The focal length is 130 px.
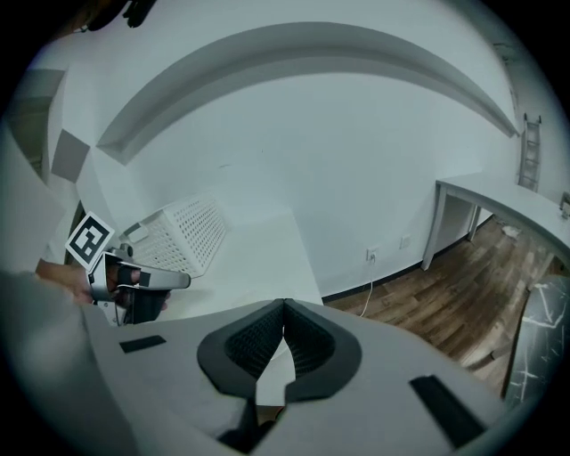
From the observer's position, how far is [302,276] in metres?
0.264

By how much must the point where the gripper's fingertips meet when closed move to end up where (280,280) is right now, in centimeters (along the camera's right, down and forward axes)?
(-0.5, 5.1, 16.3)

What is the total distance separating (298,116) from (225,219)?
0.541m

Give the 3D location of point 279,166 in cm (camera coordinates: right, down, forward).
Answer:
(-2.8, -26.0, 51.7)

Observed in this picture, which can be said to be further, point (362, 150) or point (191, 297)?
point (362, 150)

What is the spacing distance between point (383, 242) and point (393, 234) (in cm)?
8.0

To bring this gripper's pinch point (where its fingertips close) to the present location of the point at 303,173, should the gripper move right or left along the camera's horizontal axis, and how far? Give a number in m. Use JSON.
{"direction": "right", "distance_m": 0.079}

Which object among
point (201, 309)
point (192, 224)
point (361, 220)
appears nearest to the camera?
point (201, 309)

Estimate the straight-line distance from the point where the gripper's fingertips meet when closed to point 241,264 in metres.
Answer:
0.278

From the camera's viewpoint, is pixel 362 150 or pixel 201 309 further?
pixel 362 150

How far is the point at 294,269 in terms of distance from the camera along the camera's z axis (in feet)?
0.949

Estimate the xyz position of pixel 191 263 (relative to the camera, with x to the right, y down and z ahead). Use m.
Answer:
(-0.256, 0.087, 0.314)

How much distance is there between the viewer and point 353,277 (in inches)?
32.09

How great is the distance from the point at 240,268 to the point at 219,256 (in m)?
0.128

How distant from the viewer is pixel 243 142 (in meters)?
0.466

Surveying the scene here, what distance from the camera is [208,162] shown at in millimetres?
485

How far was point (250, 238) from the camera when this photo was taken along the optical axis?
478 mm

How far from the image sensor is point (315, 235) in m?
0.663

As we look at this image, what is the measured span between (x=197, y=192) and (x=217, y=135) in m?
0.264

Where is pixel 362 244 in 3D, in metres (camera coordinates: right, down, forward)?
(0.438, 0.078, 0.705)

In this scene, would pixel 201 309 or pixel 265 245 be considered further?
pixel 265 245

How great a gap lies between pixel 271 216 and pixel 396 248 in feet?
2.719

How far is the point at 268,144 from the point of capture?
18.76 inches

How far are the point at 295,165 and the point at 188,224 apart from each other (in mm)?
442

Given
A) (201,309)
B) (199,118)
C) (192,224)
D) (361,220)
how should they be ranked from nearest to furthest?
(201,309), (192,224), (199,118), (361,220)

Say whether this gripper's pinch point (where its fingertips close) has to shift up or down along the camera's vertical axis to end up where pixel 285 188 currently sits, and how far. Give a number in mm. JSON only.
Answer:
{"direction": "up", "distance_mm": 233}

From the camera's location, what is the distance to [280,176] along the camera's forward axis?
1.755ft
